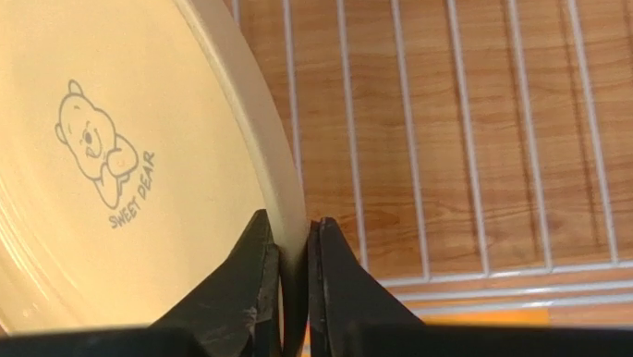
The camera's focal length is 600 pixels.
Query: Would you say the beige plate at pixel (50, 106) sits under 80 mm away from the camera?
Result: No
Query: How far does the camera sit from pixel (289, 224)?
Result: 119 mm
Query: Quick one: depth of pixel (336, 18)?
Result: 346 mm
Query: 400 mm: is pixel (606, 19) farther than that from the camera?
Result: No
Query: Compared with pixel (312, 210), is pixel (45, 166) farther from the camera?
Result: No
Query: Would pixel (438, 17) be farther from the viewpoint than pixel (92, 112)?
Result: Yes
